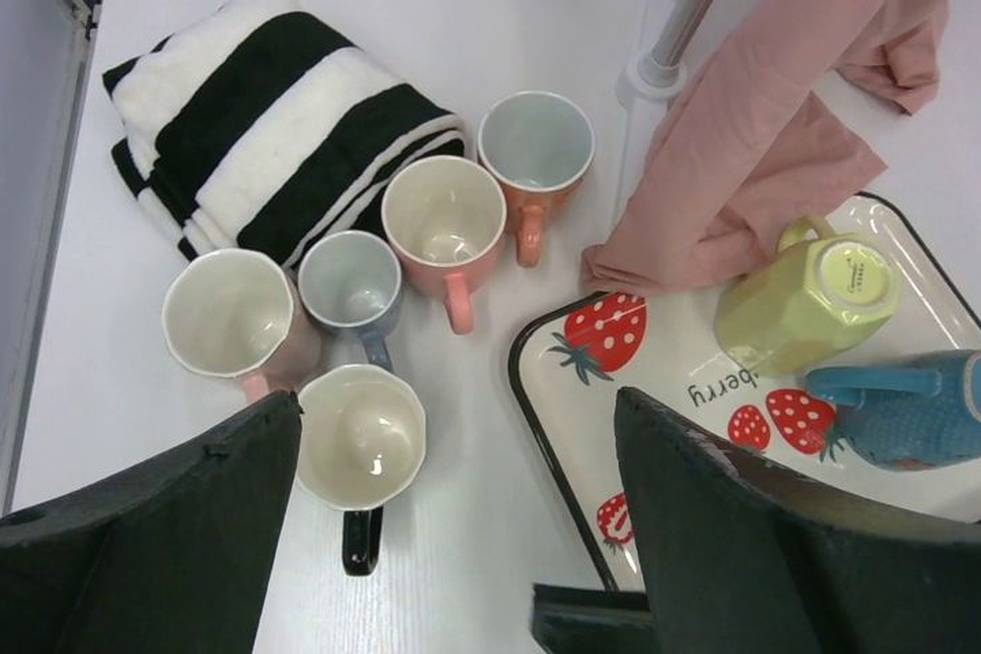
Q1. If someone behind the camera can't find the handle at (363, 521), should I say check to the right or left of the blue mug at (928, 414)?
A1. Left.

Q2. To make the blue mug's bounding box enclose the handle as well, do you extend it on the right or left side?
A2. Left.

